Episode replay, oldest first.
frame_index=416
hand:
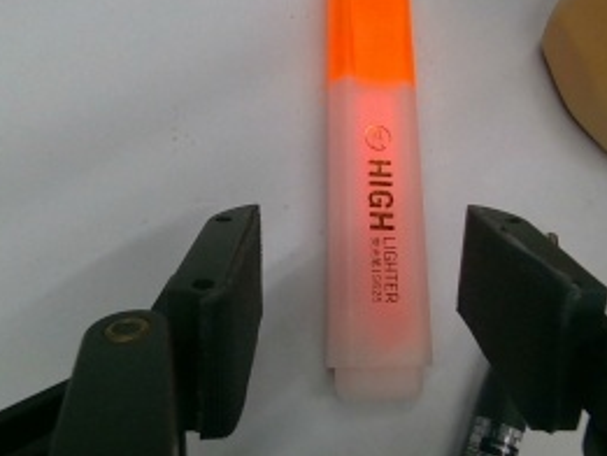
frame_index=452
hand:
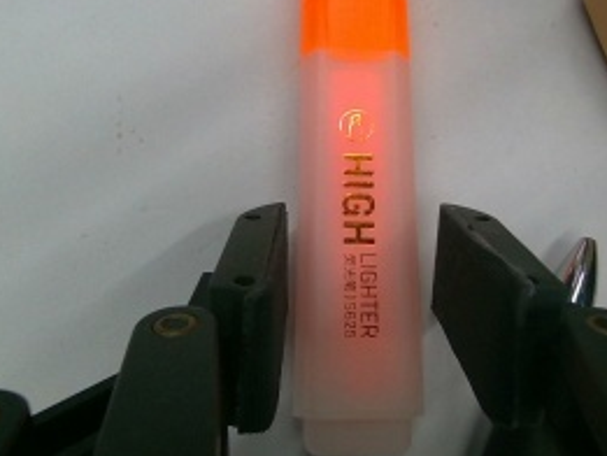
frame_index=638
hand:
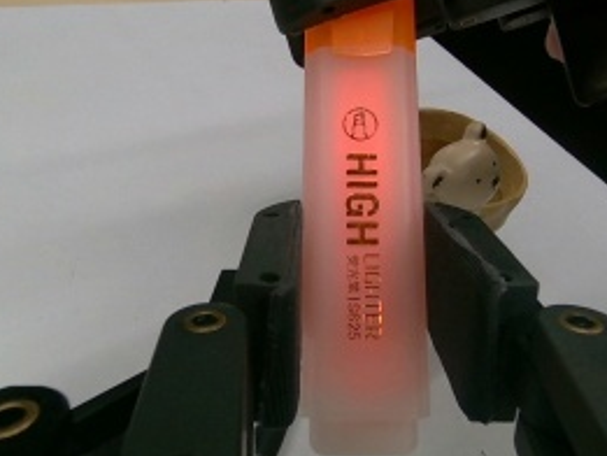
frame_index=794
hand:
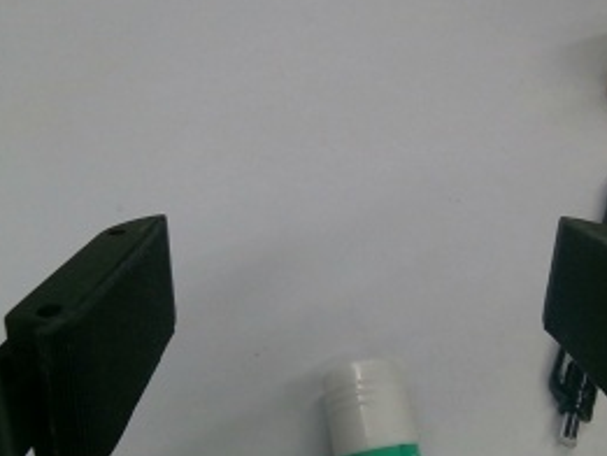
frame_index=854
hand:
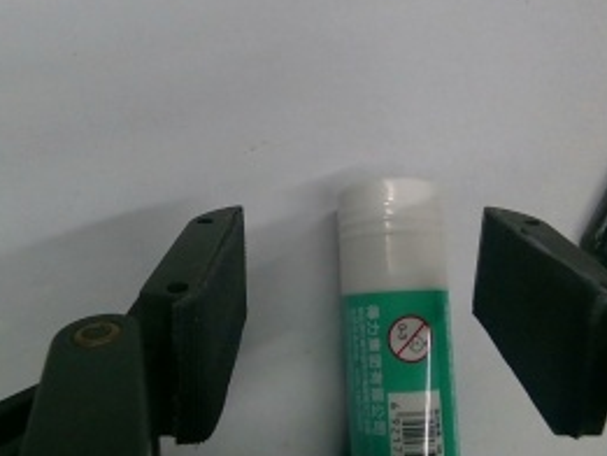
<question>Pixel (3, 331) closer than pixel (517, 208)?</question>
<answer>Yes.</answer>
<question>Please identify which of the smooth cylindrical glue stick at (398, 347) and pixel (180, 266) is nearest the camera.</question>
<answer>Of the two, the smooth cylindrical glue stick at (398, 347) and pixel (180, 266), the one nearest the camera is pixel (180, 266).</answer>
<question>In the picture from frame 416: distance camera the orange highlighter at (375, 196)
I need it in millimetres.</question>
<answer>Relative to the camera, the orange highlighter at (375, 196) sits at a depth of 121 millimeters.</answer>
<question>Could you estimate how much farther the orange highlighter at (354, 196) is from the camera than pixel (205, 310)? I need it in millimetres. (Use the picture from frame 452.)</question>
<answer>Seen from the camera, the orange highlighter at (354, 196) lies further off than pixel (205, 310) by about 22 millimeters.</answer>
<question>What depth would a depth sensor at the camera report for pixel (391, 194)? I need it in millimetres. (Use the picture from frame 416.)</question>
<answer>From where the picture was taken, pixel (391, 194) is about 122 millimeters away.</answer>
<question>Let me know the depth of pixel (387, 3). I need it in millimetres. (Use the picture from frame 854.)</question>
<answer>From where the picture was taken, pixel (387, 3) is about 150 millimeters away.</answer>
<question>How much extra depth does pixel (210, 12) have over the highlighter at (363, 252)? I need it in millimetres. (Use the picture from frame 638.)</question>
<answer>The depth gap between the highlighter at (363, 252) and the farther pixel (210, 12) is 305 millimeters.</answer>
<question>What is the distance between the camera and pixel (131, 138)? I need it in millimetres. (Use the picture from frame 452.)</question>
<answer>Seen from the camera, pixel (131, 138) lies at a depth of 113 millimeters.</answer>
